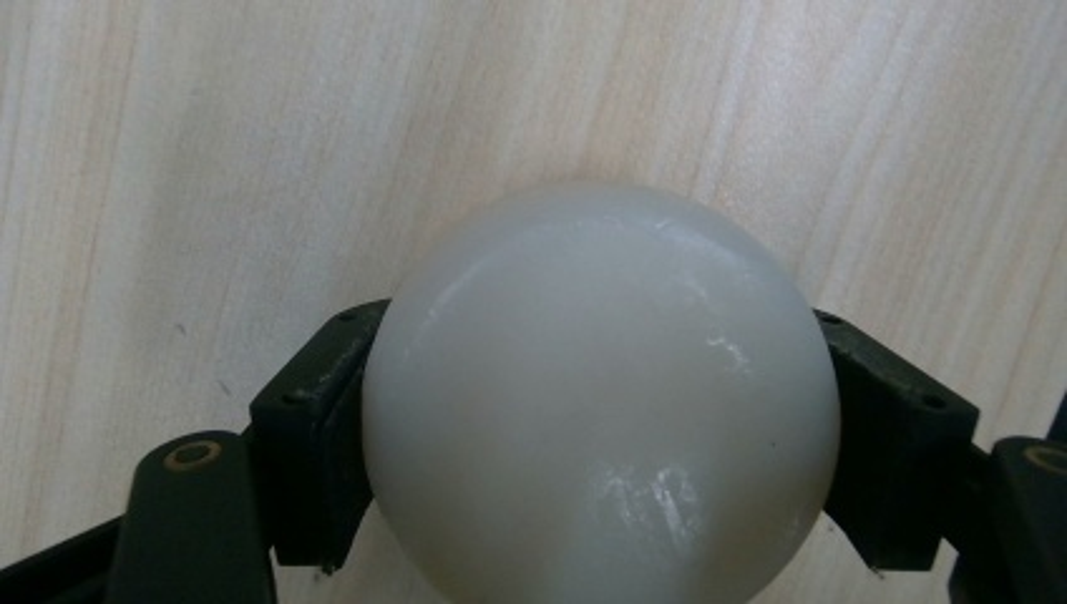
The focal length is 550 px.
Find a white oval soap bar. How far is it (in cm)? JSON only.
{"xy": [602, 386], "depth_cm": 6.7}
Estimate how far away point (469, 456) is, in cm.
6.9
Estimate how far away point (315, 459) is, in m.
0.067
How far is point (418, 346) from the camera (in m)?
0.070
